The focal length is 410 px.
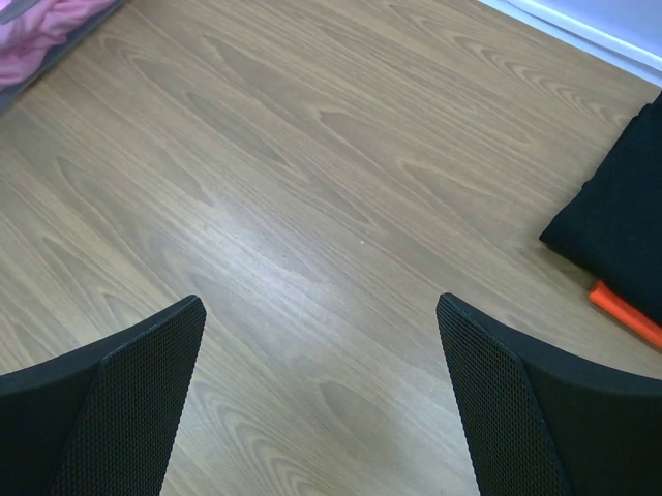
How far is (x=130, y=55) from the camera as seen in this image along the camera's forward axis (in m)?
0.484

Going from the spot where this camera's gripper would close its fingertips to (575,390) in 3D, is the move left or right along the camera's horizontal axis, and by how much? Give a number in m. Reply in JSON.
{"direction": "right", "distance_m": 0.045}

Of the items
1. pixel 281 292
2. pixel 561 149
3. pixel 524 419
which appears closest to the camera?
pixel 524 419

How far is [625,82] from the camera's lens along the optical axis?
0.421 m

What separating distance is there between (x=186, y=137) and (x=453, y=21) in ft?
1.086

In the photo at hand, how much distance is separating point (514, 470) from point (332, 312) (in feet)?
0.891

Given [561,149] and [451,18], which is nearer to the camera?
[561,149]

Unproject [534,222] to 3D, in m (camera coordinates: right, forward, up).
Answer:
(0.185, 0.374, 0.026)

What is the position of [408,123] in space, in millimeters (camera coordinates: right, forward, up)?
(77, 422, 132)

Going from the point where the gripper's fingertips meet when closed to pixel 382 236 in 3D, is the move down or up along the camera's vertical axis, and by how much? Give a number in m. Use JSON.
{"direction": "up", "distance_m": 0.033}

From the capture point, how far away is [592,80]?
1.396 feet

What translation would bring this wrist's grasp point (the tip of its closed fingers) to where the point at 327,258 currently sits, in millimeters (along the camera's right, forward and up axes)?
(0, 226, 12)

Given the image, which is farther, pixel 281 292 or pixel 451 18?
pixel 451 18

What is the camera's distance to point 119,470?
9.3cm

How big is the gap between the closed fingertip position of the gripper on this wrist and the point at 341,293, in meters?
0.215

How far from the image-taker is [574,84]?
425 mm

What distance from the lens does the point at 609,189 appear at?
1.114 feet

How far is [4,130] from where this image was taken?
1.499 ft

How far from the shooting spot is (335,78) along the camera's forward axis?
0.450 metres

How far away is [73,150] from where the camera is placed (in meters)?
0.440

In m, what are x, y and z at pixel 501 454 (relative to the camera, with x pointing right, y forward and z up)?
(0.039, 0.095, -0.048)

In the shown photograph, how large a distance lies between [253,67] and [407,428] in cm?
40.5

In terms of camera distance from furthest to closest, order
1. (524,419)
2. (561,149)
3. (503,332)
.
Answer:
(561,149) > (503,332) > (524,419)

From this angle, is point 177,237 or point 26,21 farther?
point 26,21

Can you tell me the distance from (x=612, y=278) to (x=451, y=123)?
0.682ft

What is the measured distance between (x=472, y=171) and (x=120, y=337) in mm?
363
